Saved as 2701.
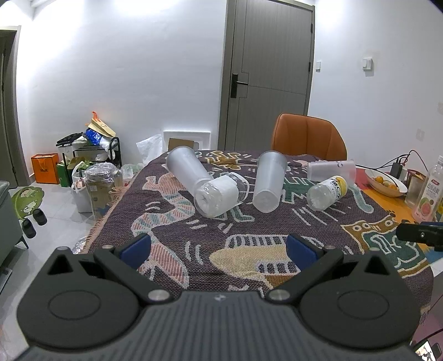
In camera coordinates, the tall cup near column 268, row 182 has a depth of 43.0 cm.
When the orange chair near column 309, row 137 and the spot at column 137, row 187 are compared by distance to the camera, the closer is the spot at column 137, row 187.
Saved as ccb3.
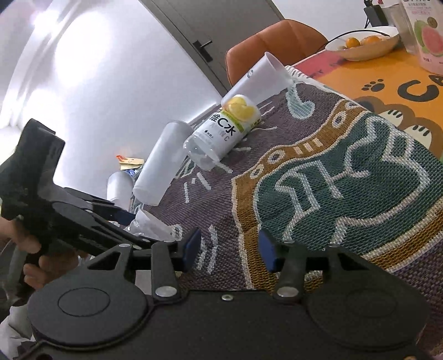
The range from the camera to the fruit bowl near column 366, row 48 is 26.9 cm.
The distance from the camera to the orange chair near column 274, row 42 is 72.8 cm.
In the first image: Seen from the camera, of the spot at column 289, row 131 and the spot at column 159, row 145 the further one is the spot at column 159, row 145.
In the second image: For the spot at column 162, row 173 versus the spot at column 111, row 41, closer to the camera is the spot at column 162, row 173.
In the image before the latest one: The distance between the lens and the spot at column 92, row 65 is 150.0 cm.
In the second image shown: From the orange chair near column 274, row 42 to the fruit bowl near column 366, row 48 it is 58.0 cm.
